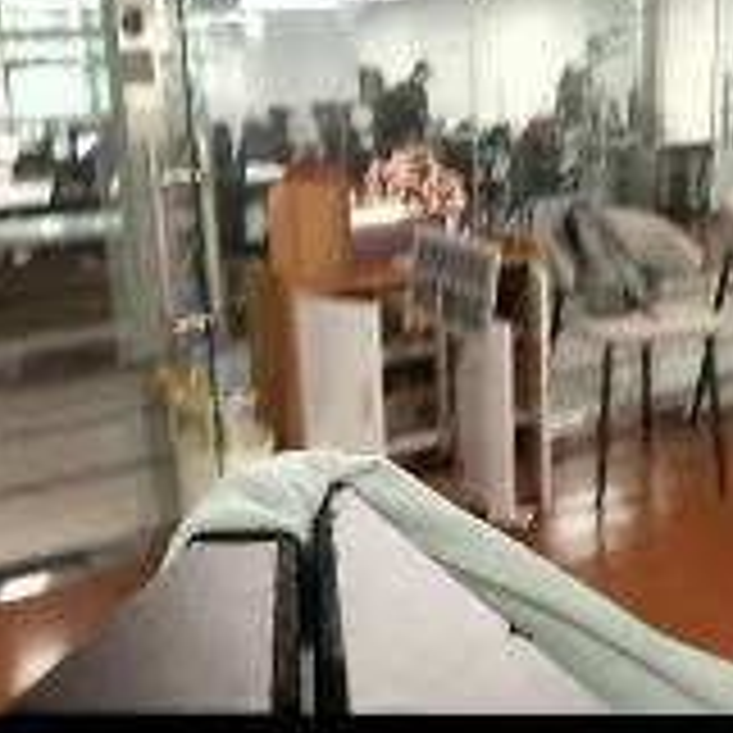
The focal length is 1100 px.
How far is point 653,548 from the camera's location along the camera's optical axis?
8.918 ft

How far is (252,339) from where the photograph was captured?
263.1cm

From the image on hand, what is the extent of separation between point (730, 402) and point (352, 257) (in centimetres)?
170.1

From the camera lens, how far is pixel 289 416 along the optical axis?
252.9cm

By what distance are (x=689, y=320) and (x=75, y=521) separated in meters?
1.73

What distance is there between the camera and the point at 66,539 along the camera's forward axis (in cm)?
255.0

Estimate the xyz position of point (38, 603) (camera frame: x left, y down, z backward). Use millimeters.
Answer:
(739, 535, -2447)

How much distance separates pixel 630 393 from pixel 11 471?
1.90 m

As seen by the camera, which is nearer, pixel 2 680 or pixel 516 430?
pixel 2 680

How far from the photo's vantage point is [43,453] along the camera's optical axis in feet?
8.21

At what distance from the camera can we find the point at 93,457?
8.366ft

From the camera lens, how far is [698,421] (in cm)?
355.7

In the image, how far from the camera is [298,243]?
2.51 metres

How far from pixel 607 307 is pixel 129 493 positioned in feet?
4.54

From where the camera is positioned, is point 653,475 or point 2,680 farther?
point 653,475

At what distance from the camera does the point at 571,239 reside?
9.944 ft

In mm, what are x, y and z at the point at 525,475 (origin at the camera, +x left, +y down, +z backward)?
(-422, 290, -2932)

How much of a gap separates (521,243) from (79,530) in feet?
4.38

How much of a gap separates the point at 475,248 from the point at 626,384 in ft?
4.82

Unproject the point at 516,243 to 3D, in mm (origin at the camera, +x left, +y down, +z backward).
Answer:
(-394, -323, -2887)

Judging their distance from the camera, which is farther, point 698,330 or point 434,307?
point 698,330
